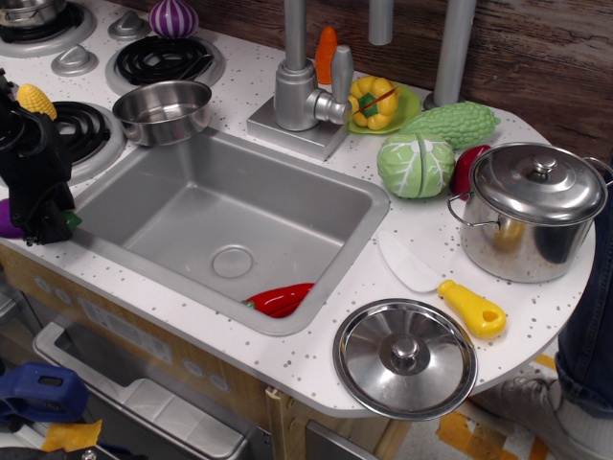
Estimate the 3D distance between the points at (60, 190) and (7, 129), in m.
0.094
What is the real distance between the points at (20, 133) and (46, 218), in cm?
7.2
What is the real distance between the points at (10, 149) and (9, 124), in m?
0.018
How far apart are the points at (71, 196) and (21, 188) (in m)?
0.066
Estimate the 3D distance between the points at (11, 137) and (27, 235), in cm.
7.4
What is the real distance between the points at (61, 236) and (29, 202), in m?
0.058
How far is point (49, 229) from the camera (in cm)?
47.5
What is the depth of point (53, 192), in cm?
49.5
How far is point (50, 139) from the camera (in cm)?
42.1
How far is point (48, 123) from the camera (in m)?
0.425
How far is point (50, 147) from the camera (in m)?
0.421
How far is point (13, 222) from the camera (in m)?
0.421
